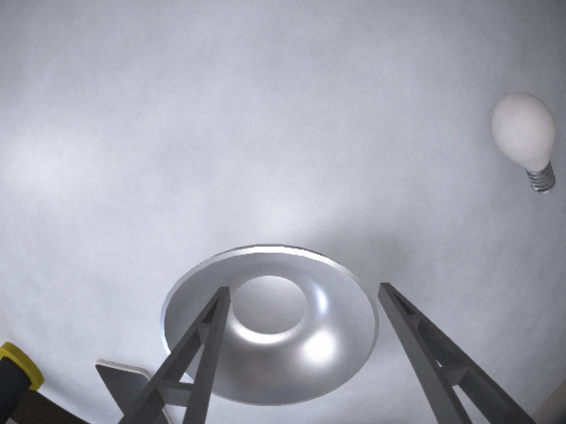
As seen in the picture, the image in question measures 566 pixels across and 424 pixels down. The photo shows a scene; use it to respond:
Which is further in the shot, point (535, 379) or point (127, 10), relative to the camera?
point (535, 379)

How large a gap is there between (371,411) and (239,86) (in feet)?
1.225

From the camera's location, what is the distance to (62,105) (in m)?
0.150

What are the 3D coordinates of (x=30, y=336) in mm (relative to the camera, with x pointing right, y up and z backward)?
(-327, -160, -217)

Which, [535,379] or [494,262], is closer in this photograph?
[494,262]

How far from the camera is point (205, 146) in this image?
0.552 feet

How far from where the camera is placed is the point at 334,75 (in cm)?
15.9

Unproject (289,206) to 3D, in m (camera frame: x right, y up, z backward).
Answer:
(0.004, 0.003, -0.183)

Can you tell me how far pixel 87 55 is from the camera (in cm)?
14.1

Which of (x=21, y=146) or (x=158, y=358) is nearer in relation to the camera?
(x=21, y=146)

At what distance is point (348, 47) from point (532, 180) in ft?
0.602

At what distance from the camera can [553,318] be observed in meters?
0.254

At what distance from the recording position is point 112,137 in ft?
0.530

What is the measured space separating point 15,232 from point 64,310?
9.6cm

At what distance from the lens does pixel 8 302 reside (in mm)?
201

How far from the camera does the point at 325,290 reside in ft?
0.630

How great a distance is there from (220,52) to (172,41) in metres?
0.035
